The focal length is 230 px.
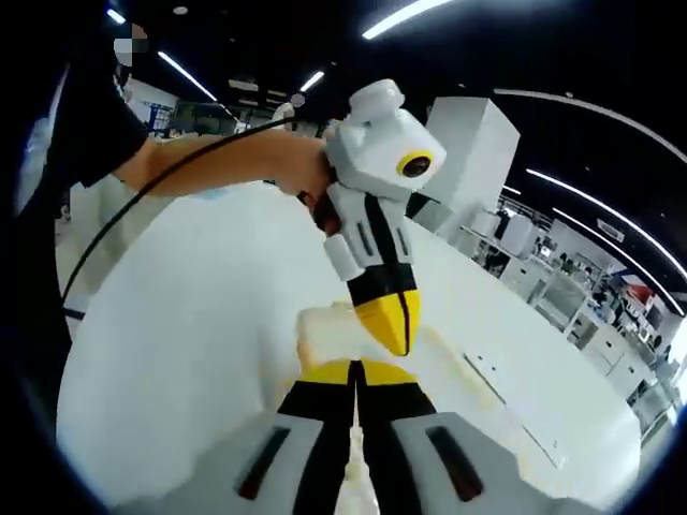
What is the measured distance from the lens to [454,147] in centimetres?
260.4

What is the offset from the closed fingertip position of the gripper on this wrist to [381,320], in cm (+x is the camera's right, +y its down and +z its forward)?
(0.6, -1.5, 2.5)

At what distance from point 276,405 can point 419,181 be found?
9.46 inches

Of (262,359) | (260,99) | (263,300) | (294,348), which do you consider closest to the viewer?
(262,359)

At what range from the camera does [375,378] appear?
0.292ft

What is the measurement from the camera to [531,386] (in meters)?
0.281

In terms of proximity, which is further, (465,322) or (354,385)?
(465,322)

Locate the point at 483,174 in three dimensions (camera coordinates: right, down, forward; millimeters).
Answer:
(1765, -1216, 2614)

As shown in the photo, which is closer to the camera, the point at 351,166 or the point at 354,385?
the point at 354,385

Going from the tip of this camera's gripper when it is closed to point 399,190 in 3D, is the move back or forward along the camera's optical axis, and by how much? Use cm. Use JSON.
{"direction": "forward", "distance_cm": 5.1}

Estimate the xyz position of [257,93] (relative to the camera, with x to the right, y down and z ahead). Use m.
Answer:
(-2.777, -4.727, 4.601)

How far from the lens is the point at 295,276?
0.394m

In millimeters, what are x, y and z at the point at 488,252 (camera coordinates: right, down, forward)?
(2725, -193, 4085)

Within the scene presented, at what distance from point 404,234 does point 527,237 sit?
93.73 inches

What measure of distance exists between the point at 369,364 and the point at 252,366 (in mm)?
166

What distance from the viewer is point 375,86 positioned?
0.125 m

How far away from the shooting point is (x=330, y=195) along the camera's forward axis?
0.524 ft

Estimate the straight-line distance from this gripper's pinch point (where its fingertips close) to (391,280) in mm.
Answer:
57

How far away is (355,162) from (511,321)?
620 millimetres

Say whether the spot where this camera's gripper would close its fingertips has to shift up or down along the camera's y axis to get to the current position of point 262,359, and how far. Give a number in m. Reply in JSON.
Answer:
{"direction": "down", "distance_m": 0.053}

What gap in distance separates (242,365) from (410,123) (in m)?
0.270

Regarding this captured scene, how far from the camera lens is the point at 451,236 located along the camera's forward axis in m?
2.894

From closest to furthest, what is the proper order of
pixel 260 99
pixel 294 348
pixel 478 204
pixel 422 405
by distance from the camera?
pixel 422 405
pixel 294 348
pixel 478 204
pixel 260 99

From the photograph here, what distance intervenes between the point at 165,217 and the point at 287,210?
0.402 meters

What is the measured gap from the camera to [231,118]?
465.2 cm

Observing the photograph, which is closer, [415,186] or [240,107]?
[415,186]

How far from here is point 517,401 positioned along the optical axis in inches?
9.65
